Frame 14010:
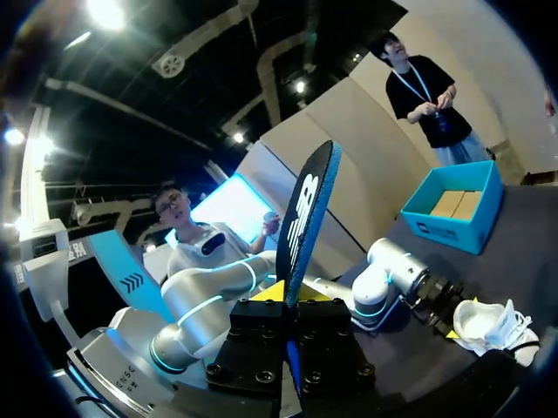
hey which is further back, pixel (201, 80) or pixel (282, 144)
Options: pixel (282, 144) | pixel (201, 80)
pixel (201, 80)
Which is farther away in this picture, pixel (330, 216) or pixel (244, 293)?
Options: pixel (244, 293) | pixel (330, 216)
pixel (330, 216)
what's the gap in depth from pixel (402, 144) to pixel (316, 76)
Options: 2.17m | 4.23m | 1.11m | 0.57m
2.17m
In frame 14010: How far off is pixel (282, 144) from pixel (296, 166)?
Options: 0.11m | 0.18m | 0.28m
0.28m
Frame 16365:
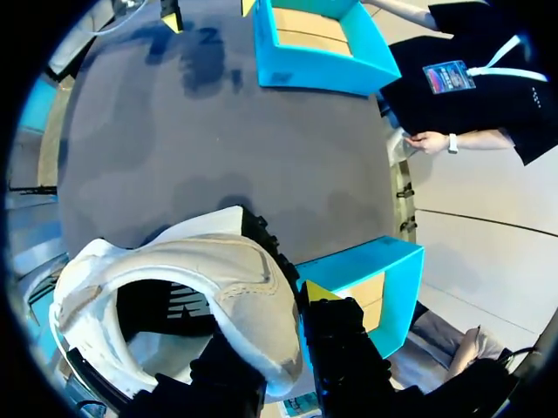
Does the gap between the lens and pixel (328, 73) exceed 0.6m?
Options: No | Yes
No
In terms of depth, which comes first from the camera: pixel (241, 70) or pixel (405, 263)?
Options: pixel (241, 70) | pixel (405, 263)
pixel (241, 70)
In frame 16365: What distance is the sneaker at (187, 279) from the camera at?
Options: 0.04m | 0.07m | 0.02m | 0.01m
0.07m
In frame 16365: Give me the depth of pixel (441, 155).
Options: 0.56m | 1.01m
1.01m
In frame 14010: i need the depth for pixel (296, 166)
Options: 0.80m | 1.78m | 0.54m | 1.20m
1.78m
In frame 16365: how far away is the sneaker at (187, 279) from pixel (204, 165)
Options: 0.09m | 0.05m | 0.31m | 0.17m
0.31m
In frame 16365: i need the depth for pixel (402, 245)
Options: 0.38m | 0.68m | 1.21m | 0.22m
0.38m
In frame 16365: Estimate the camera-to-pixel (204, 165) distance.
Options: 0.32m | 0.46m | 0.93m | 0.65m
0.32m
